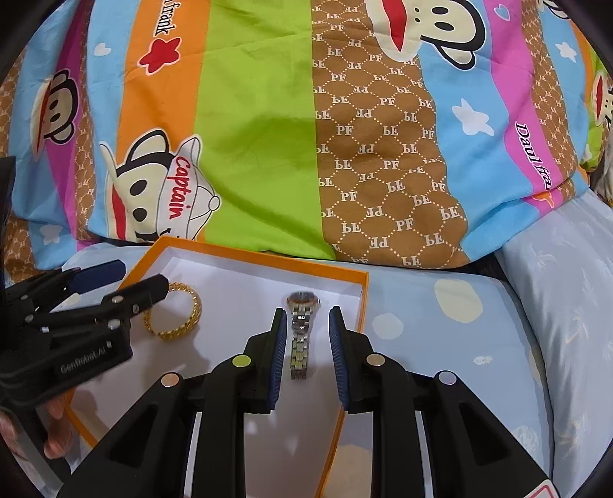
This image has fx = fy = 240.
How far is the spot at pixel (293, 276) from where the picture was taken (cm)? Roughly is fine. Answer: Somewhere near 19 centimeters.
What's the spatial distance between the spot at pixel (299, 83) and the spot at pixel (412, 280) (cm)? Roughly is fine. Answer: About 24 centimeters.
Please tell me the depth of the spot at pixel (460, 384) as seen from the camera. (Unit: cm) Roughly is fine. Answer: I'd estimate 6 centimeters.
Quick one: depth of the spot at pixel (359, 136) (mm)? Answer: About 226 millimeters.
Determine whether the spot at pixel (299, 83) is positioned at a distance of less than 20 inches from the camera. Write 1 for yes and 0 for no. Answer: 1
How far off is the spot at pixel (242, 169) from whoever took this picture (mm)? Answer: I'd estimate 246 millimeters.
